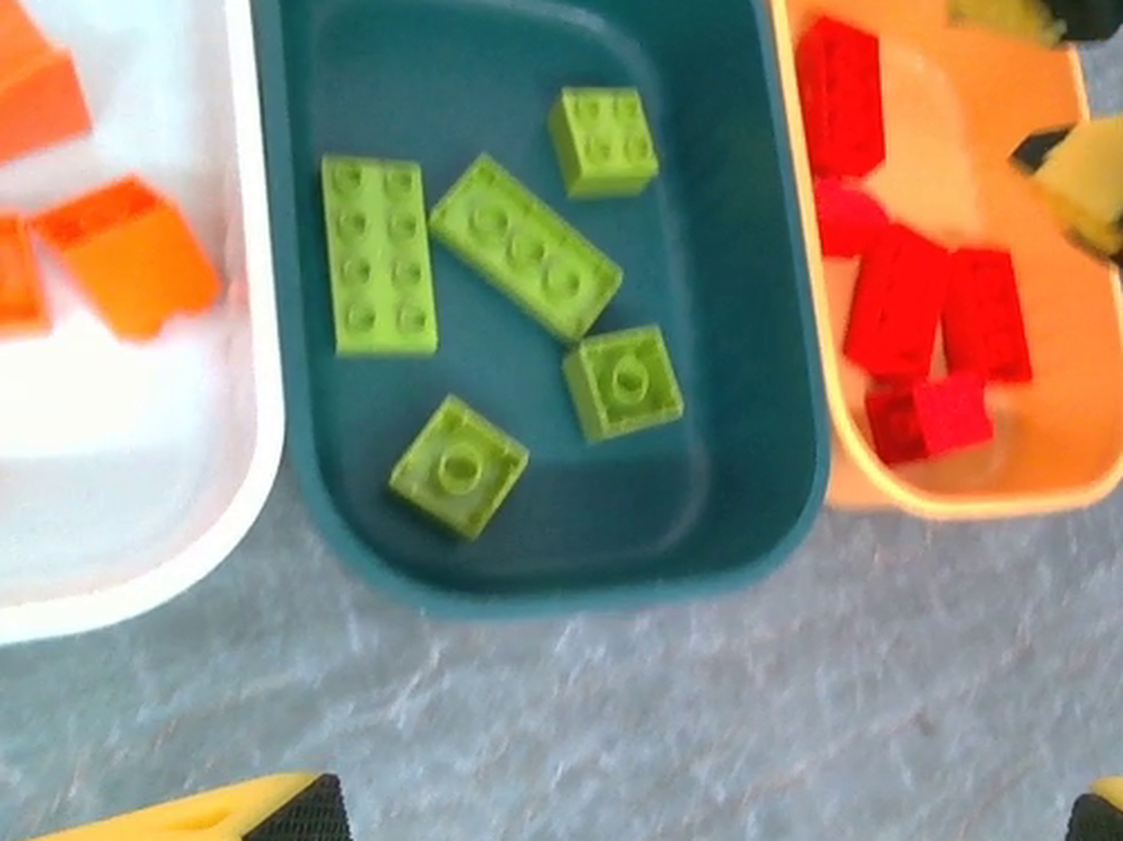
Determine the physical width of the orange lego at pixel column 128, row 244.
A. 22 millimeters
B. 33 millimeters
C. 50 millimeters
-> B
